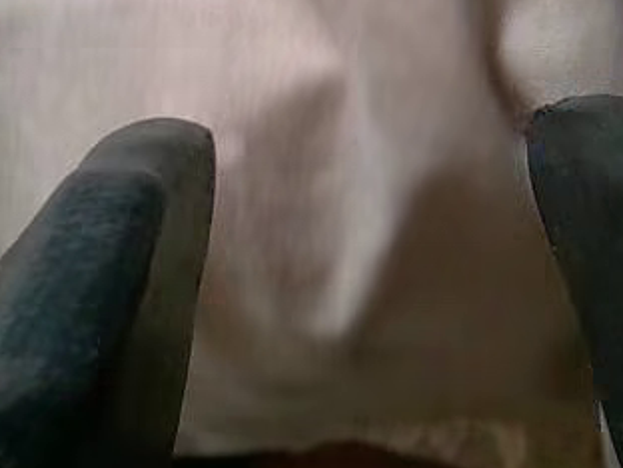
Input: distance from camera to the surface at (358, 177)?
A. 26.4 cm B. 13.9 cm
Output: B
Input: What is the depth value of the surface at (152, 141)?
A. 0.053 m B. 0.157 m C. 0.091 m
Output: C
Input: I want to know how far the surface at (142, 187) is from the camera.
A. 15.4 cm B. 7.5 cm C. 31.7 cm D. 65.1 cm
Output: B
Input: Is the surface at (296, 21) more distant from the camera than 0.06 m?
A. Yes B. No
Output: A
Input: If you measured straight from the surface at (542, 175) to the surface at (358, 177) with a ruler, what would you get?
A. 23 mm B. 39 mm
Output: B
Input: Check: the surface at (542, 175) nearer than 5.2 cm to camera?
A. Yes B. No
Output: B
